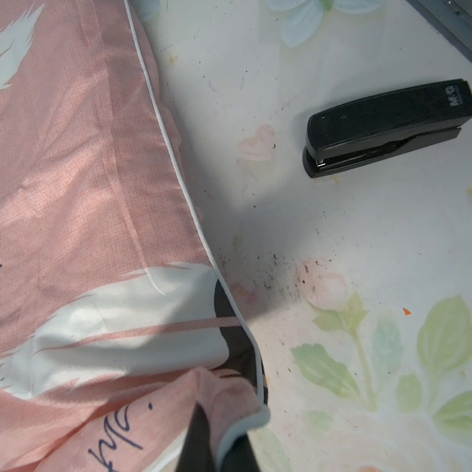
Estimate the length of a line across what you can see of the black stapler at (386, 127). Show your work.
Physical span ~ 4.8 cm
Edge pixels: (377, 94), (395, 156)
Span in pixels = sqrt((395 - 377)**2 + (156 - 94)**2) = 65 px
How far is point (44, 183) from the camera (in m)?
0.22
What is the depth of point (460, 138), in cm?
19.6
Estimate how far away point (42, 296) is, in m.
0.20
